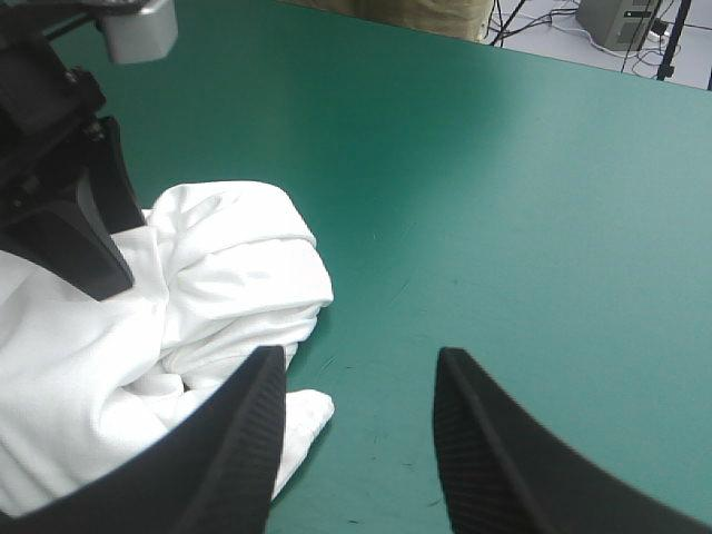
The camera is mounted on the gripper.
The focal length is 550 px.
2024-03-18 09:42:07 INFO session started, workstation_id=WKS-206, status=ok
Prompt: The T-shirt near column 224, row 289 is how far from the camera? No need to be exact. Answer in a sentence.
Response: Looking through the camera, the T-shirt near column 224, row 289 is about 33 cm away.

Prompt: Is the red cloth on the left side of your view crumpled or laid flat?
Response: The cloth is crumpled, but it's white rather than red.

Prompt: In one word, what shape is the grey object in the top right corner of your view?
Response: Boxy

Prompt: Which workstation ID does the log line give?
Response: WKS-206

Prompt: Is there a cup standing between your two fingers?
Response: No, there's only the green surface between them.

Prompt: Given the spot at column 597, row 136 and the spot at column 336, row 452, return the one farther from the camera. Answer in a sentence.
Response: Given the spot at column 597, row 136 and the spot at column 336, row 452, the farther one from the lens is the spot at column 597, row 136.

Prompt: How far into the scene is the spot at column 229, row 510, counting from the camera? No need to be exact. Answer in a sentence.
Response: The camera is separated from the spot at column 229, row 510 by 7 cm.

